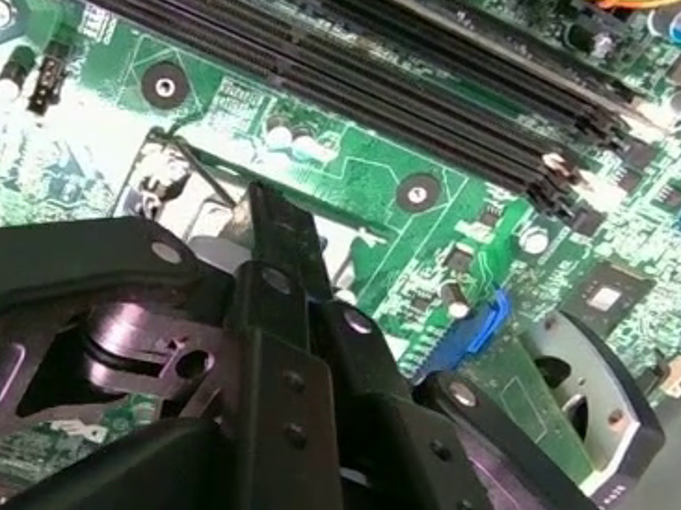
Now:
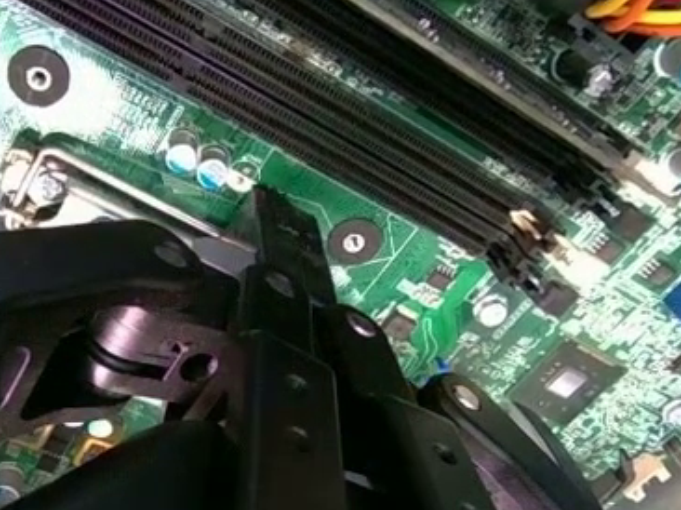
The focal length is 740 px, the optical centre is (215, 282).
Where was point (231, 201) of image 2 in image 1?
[317, 171]
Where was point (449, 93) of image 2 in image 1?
[484, 67]
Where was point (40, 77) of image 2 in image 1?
[165, 86]
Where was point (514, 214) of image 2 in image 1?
[546, 158]
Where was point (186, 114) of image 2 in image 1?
[279, 104]
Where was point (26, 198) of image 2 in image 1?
[157, 182]
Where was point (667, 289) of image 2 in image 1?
out of view
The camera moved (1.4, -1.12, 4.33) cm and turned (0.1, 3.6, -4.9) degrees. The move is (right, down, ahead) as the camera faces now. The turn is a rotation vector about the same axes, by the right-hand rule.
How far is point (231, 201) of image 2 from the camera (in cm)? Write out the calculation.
In image 1: (317, 171)
Lens distortion: small
Without the rotation = (317, 171) rotated by (-0.1, -3.6, 4.9) degrees = (279, 180)
Disparity in x = 279 − 231 = 48 px
Pixels from centre = 279 − 215 = 64 px
Depth = (focal length × move right − pixels from centre × move ahead) ÷ disparity = (740 × 1.4 − 64 × 4.33) ÷ 48 = (1036 − 277.12) ÷ 48 = 758.88 ÷ 48 = 15.8 cm
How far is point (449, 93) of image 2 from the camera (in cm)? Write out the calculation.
In image 1: (484, 67)
Lens distortion: small
Without the rotation = (484, 67) rotated by (-0.1, -3.6, 4.9) degrees = (449, 94)
Disparity in y = 94 − 93 = 1 px, too small to triangulate
Depth by eye ≈ 14.1 cm
